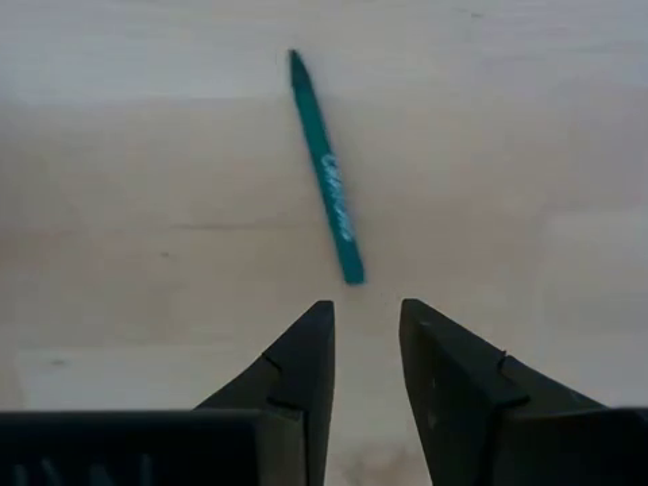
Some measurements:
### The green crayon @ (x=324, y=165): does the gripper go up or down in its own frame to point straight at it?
up

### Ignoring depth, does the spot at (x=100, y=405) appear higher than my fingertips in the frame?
No.

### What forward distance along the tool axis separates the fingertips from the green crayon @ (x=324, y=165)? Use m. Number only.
0.069

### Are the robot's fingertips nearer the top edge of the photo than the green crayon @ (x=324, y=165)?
No.

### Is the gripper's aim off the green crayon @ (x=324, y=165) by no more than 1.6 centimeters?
No.

